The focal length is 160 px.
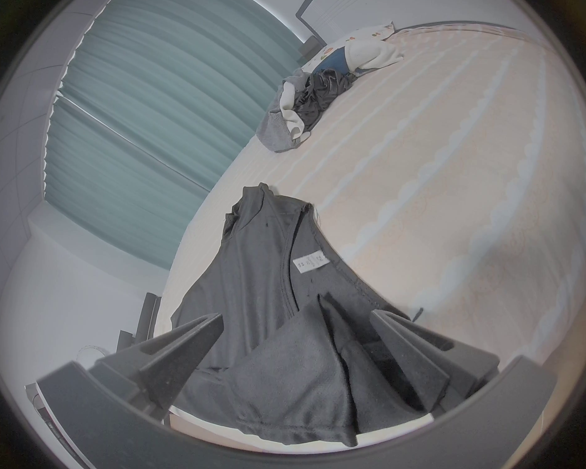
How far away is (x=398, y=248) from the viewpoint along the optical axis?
0.115 meters

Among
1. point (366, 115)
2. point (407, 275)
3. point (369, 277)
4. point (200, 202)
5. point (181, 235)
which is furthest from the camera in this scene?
point (181, 235)

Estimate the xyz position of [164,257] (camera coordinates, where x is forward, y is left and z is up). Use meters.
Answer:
(2.029, 1.950, -0.346)

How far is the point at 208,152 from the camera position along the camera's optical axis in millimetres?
1368

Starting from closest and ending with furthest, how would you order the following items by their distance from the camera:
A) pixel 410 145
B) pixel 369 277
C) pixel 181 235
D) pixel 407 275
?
pixel 407 275, pixel 369 277, pixel 410 145, pixel 181 235

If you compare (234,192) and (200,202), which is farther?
(200,202)

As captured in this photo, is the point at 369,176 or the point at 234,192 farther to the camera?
the point at 234,192

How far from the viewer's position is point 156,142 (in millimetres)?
1134

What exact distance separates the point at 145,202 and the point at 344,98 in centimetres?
217.2

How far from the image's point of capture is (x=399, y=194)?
0.134 metres

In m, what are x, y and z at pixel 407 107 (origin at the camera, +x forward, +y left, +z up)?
(0.165, -0.167, 0.183)

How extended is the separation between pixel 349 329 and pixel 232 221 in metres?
0.352

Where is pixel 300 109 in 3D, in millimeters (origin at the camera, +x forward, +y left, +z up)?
(328, -17, 299)

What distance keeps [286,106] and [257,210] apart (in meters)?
0.254

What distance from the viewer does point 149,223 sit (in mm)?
1628

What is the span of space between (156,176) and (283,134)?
1777mm

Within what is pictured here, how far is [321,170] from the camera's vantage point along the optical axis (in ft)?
0.791

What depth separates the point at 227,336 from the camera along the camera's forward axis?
21.1cm

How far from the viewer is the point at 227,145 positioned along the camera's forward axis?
1379mm

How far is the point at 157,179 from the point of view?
4.436ft

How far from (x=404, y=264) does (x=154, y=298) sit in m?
2.769

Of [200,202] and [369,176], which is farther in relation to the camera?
[200,202]

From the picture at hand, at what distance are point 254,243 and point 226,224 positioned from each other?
151 mm
